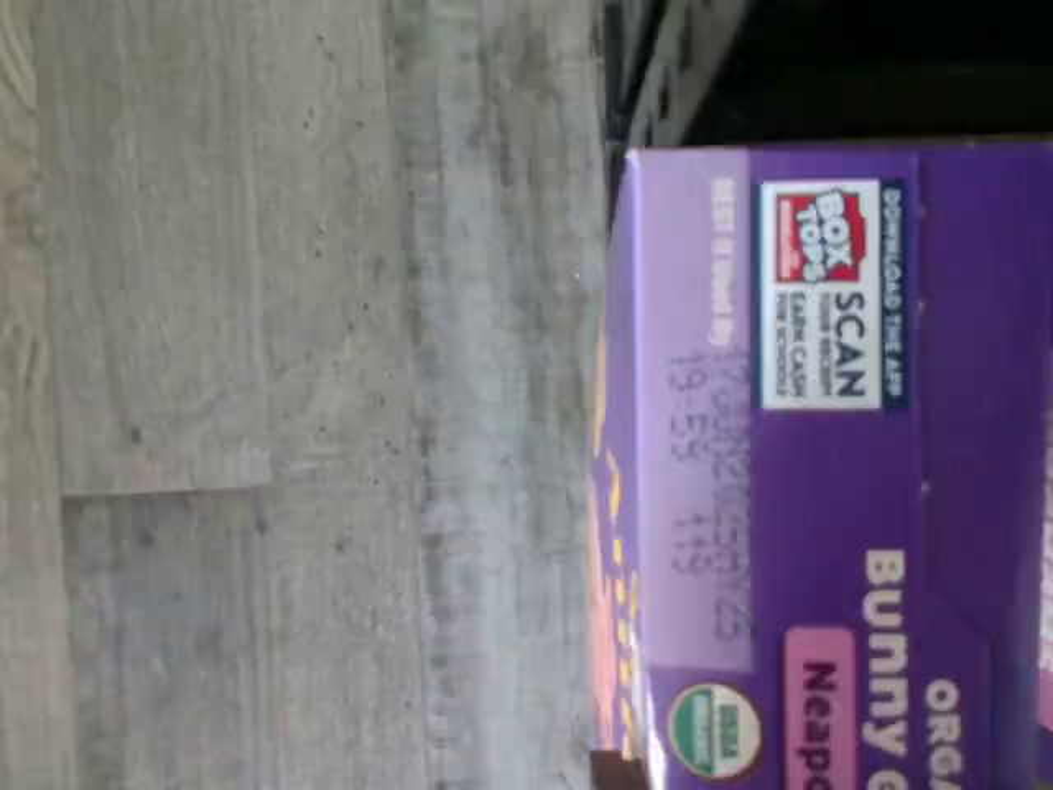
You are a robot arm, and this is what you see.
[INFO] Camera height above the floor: 16.0 inches
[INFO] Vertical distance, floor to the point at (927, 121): 5.0 inches
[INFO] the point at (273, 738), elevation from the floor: 0.0 inches
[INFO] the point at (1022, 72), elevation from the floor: 5.2 inches
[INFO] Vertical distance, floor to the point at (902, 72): 5.2 inches
